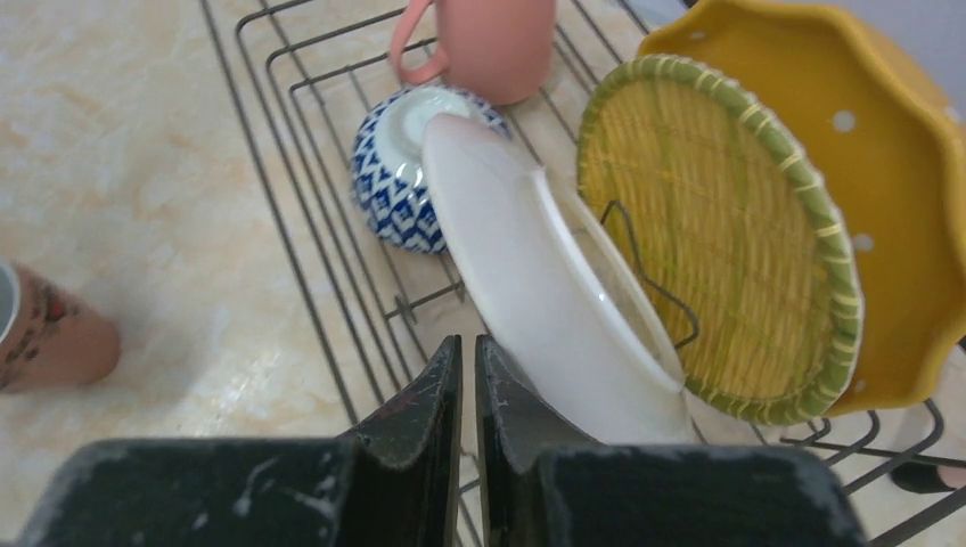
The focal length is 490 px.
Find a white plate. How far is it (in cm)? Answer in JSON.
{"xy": [569, 313], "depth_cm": 15.7}
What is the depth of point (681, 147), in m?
0.211
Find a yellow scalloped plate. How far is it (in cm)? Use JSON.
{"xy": [860, 105], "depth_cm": 16.3}
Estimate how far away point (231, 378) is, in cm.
31.0
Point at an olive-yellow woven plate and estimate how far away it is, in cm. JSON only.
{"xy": [689, 153], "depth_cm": 20.9}
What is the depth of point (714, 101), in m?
0.173
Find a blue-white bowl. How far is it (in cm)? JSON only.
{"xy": [391, 196], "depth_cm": 28.5}
